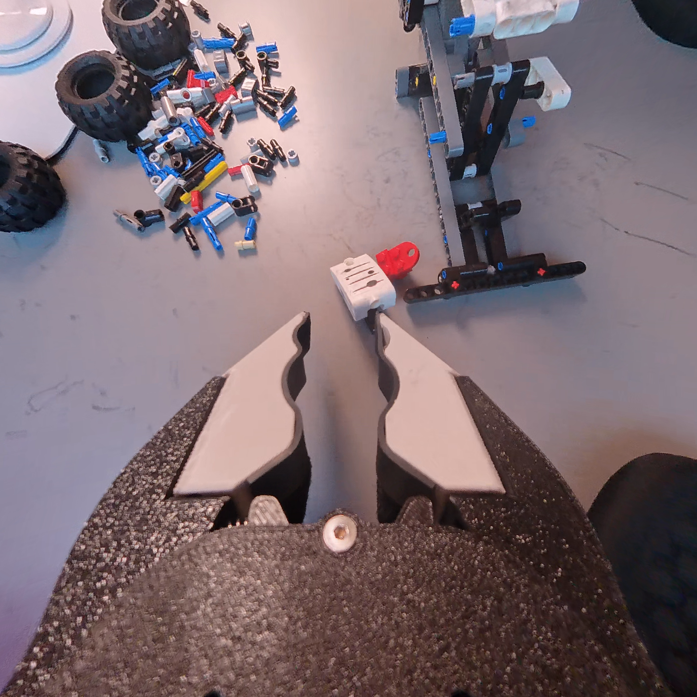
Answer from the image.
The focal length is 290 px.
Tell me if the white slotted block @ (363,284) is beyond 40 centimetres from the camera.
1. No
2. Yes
1
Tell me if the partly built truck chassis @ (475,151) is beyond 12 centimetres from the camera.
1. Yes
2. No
1
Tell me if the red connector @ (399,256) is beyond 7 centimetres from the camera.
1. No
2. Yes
2
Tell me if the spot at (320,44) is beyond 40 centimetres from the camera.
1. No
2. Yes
1
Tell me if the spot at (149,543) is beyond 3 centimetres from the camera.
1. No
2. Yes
2
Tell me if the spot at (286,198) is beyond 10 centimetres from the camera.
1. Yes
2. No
1
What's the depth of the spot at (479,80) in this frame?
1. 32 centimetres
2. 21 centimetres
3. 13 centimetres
3
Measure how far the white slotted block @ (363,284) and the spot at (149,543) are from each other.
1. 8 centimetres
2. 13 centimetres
2
